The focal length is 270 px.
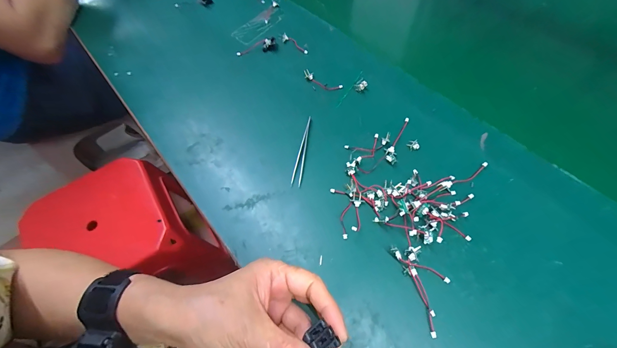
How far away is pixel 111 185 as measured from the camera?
0.668 metres

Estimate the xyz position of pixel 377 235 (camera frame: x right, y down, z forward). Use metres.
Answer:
(0.075, 0.066, 0.291)

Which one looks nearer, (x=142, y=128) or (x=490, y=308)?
(x=490, y=308)

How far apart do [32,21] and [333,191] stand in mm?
699

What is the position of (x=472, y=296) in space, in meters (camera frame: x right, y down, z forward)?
(0.158, 0.118, 0.261)

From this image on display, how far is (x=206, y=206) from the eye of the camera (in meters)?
0.326

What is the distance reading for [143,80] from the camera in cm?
46.9

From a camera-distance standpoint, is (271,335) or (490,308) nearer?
(271,335)

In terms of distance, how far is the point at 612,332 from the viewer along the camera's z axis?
0.795 feet

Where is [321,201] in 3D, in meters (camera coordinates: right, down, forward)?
(0.015, 0.032, 0.317)

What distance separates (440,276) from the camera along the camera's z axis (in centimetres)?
26.9

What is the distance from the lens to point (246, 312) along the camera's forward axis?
19.6cm

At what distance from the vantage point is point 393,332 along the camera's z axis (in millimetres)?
252

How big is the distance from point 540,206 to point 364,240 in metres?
0.206

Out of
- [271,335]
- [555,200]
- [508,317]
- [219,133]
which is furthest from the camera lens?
[219,133]

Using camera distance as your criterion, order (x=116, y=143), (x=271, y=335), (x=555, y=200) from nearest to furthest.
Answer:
1. (x=271, y=335)
2. (x=555, y=200)
3. (x=116, y=143)

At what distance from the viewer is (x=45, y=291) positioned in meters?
0.251

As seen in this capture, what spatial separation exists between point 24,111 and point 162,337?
2.733 ft

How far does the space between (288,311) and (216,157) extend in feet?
0.718

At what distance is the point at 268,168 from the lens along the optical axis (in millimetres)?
352

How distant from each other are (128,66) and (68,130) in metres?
0.488

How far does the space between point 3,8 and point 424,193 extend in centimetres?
80.8

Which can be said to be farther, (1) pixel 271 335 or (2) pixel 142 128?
(2) pixel 142 128
